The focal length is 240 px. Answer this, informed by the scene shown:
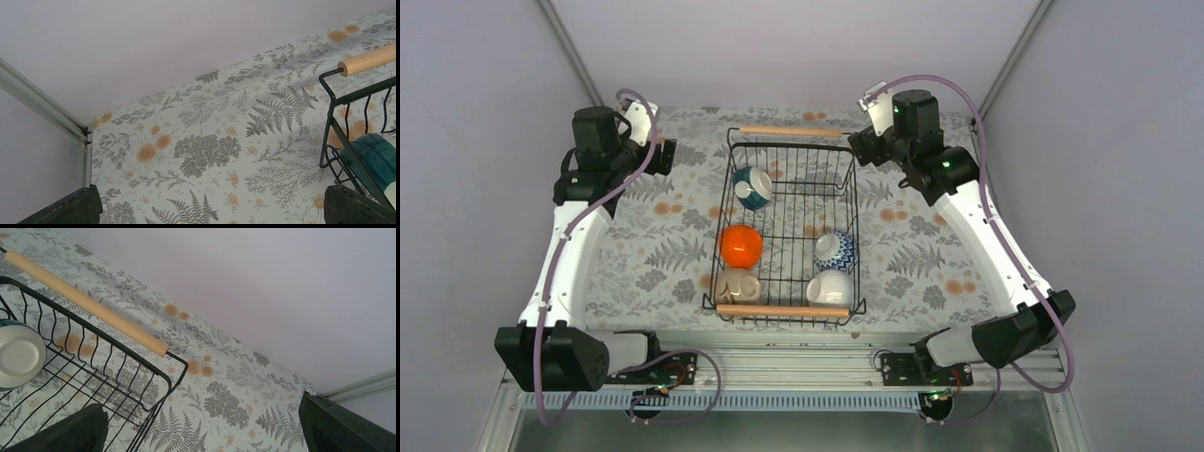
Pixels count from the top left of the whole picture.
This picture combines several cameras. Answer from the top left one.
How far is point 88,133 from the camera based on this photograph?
0.588 m

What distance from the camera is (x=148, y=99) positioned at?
1.887 ft

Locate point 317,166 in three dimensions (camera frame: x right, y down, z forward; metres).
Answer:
(0.196, 0.089, 0.386)

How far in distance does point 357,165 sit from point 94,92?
0.500 m

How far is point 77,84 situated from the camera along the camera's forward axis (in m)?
0.507

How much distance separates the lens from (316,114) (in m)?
0.437

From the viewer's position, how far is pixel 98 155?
1.696ft

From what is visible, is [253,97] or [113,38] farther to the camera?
[253,97]

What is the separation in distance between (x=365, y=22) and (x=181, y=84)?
450 mm

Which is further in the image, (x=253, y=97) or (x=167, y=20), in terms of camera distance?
(x=253, y=97)

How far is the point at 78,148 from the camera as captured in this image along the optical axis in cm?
57.9

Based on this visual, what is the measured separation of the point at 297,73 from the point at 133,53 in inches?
13.50

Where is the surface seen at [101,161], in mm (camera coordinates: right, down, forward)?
(-200, 104, 506)

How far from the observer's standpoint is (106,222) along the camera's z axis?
426 millimetres

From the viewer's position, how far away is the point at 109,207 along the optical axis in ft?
1.450

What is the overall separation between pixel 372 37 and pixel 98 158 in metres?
0.646

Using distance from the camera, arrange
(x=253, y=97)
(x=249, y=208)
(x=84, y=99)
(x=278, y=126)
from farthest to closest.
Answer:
1. (x=84, y=99)
2. (x=253, y=97)
3. (x=278, y=126)
4. (x=249, y=208)
